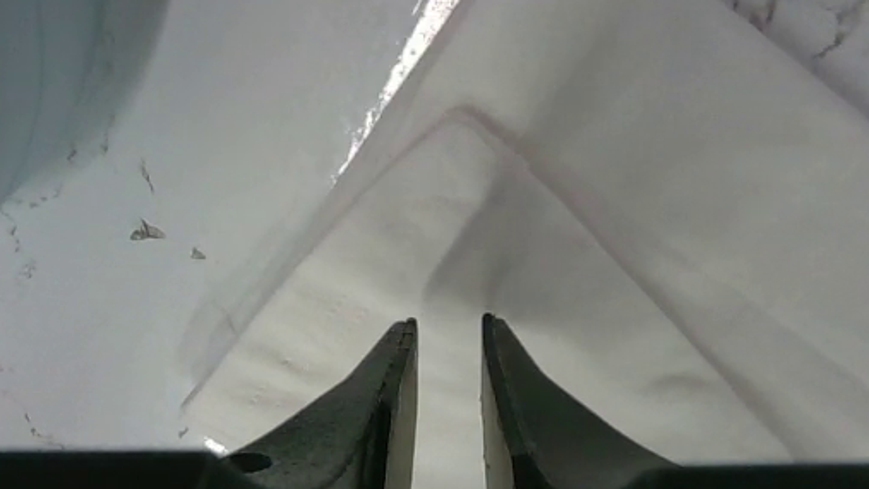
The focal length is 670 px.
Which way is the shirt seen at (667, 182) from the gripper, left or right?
Right, judging by the image.
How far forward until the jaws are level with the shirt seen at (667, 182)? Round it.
Approx. 2 cm.
